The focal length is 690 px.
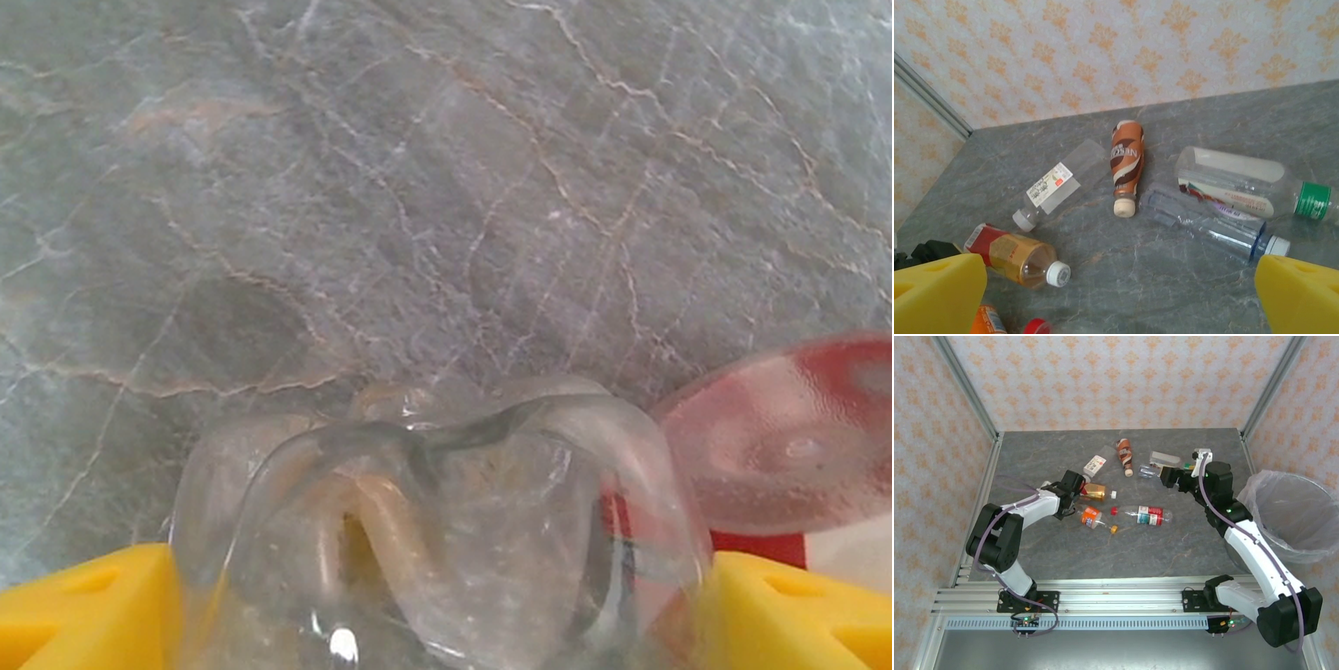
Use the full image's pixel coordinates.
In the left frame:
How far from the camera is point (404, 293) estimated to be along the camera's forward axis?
0.129 metres

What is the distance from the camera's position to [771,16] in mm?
156

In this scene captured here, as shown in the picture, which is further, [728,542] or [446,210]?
[446,210]

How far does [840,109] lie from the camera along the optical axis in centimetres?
16.2

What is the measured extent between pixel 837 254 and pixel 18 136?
17.0cm

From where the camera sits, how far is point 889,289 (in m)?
0.166

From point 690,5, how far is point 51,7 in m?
0.126

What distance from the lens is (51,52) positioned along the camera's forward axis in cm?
11.1

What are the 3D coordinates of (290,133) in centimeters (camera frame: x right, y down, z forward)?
(-2.8, -3.7, 12.3)

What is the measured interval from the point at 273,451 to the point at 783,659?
0.076 metres

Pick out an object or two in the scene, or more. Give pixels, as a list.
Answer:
- clear bottle [430,500]

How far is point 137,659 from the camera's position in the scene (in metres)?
0.072

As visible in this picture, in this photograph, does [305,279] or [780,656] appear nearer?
[780,656]

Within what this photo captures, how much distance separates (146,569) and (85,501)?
4.0 cm

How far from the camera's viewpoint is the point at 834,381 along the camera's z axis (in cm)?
11.9

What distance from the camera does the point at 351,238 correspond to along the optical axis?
4.98 inches

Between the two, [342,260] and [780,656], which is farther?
[342,260]

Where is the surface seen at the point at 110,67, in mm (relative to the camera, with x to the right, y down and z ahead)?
(-57, -45, 114)
